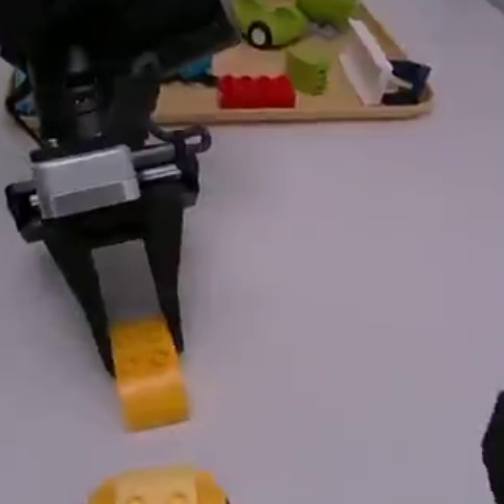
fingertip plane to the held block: 165 mm
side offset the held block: Left by 24 mm
